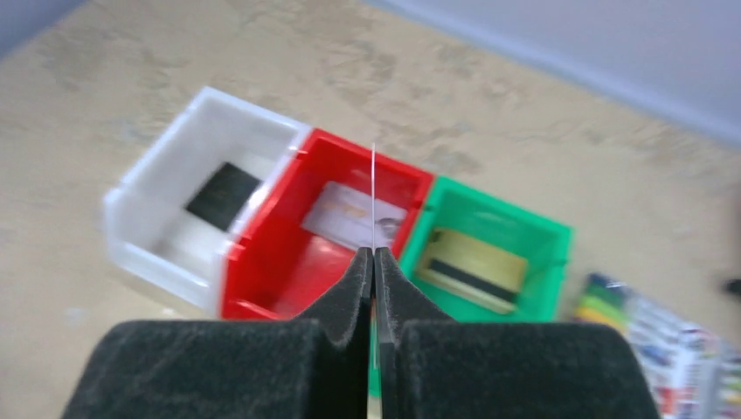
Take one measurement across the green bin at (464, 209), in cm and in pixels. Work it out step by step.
True size: about 12.0 cm
Edge pixels: (412, 232), (560, 292)
Apparent size = sqrt((560 - 412)^2 + (292 - 232)^2) = 160 px
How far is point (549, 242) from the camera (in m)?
0.32
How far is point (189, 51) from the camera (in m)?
0.49
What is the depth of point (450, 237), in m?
0.37
